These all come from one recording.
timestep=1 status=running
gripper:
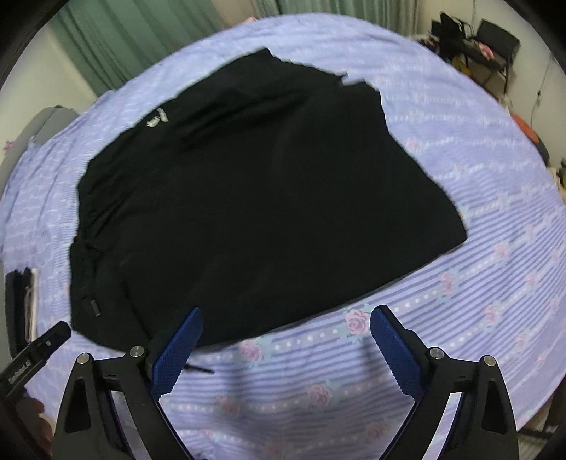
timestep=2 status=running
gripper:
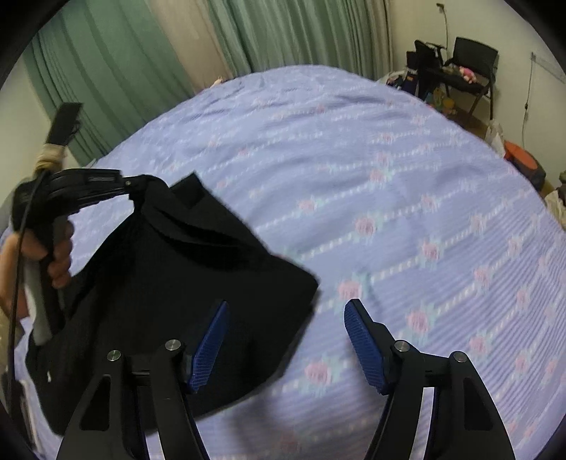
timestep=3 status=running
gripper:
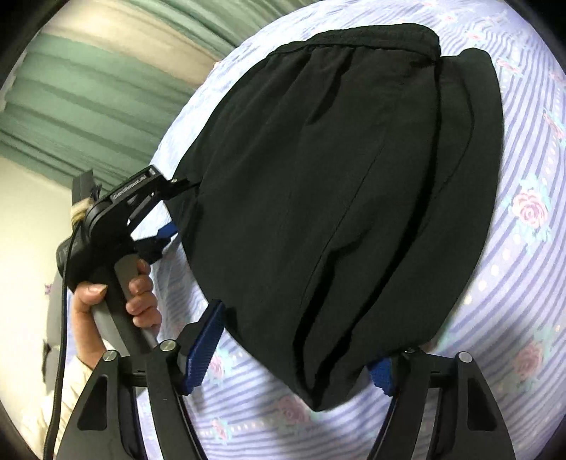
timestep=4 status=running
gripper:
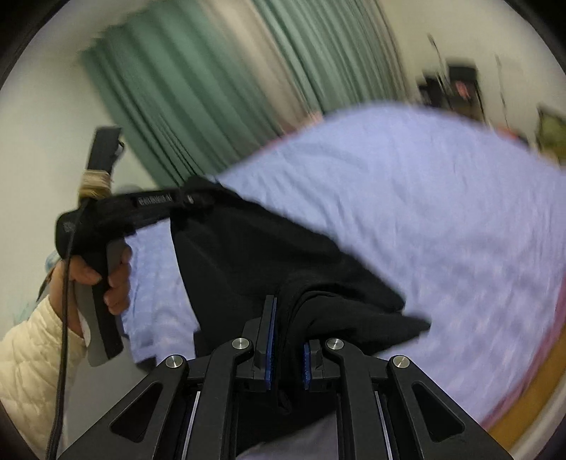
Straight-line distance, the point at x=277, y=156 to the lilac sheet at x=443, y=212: 1020mm.
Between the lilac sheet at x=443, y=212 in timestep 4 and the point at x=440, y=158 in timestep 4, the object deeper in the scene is the point at x=440, y=158 in timestep 4.
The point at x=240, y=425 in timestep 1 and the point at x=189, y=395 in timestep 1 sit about 55mm from each other.
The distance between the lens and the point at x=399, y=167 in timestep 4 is 697mm.
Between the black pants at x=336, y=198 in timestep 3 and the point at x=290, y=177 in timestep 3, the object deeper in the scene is the point at x=290, y=177 in timestep 3.
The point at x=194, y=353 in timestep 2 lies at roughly 68mm from the camera.
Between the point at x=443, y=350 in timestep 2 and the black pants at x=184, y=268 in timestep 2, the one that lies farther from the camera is the black pants at x=184, y=268 in timestep 2.
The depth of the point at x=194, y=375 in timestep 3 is 67mm.
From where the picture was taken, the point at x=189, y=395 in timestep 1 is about 152mm away.
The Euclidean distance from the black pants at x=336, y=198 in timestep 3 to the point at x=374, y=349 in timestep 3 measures 72mm.
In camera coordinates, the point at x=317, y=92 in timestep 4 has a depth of 1924mm.
